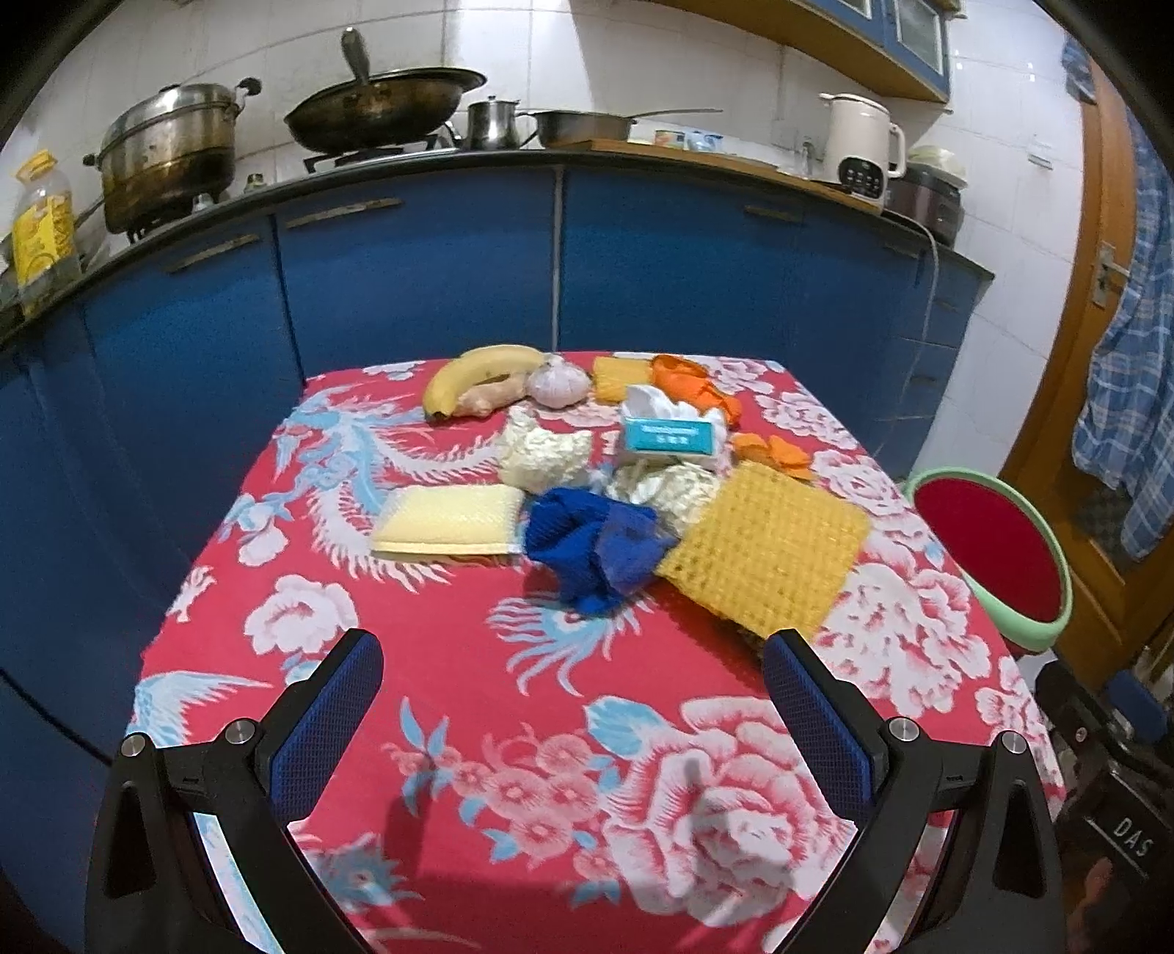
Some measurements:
(1) To move the yellow sponge at x=768, y=558 closer to the middle of the picture, which way would it have to go, right or left?
Solution: left
(2) If a sheet were pulled sideways across the picture so it covered the yellow sponge at x=768, y=558 before the banana at x=478, y=365, which side would it come from, left or right?
Solution: right
(3) Suppose one were moved onto the camera's line of sight to the other, both keeping their distances. Which of the yellow sponge at x=768, y=558 or the banana at x=478, y=365 would be blocked?
Solution: the banana
